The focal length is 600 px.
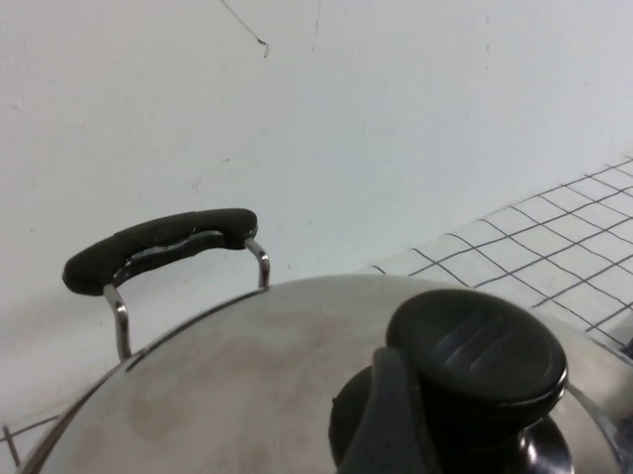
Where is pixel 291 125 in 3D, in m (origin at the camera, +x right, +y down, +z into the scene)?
(-0.014, -0.075, 0.375)

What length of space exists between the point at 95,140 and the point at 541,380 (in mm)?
254

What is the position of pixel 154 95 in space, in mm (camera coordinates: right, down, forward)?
(-82, -78, 311)

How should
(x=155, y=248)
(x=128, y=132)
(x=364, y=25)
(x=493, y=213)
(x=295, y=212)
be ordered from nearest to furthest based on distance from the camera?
(x=155, y=248), (x=128, y=132), (x=364, y=25), (x=295, y=212), (x=493, y=213)

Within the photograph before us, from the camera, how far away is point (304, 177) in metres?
0.407

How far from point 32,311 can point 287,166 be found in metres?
0.175

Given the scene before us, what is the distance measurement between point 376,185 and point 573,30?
0.222 meters

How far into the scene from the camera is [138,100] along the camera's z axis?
0.307 m

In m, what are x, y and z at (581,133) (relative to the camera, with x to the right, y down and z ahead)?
(0.273, -0.113, 0.613)

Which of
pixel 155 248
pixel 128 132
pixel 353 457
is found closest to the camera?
pixel 353 457

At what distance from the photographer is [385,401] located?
0.090 metres

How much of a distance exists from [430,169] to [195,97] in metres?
0.232

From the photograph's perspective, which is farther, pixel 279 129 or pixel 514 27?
pixel 514 27

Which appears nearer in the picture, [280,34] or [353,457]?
[353,457]

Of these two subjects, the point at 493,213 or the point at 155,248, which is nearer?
the point at 155,248

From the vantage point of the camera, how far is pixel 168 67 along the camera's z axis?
0.307 m

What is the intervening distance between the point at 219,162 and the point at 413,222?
222 millimetres

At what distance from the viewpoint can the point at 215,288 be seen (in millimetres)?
434

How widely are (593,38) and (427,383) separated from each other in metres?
0.516

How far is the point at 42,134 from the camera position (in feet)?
0.940

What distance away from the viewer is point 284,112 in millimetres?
366

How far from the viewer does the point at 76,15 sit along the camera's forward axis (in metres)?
0.269

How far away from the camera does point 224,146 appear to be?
0.353 metres
